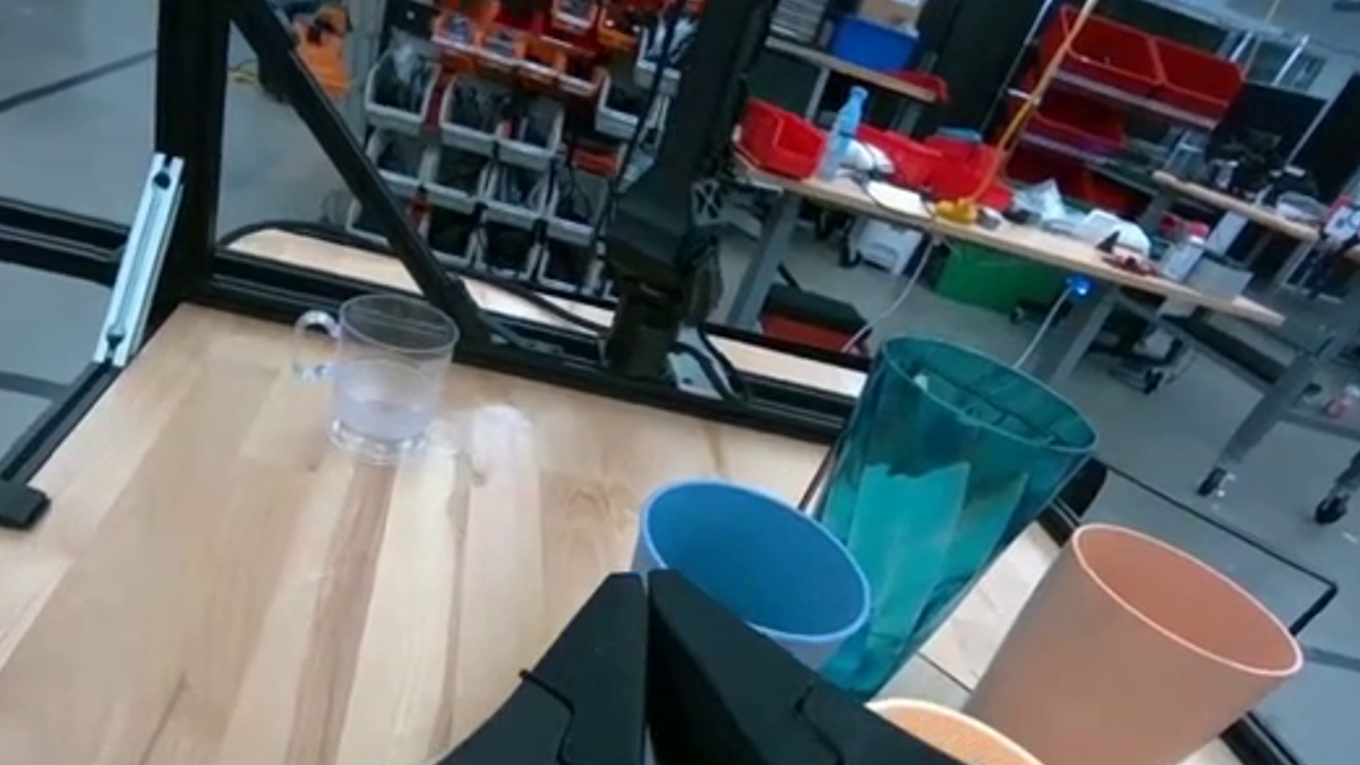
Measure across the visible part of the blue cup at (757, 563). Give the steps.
Actual size ~ 8.1 cm
Endpoints: (647, 502), (862, 621)
Size in the image = sqrt((862 - 647)**2 + (621 - 502)**2) = 246 px
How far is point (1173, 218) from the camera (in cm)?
360.5
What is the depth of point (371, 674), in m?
0.39
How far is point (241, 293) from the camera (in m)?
0.64
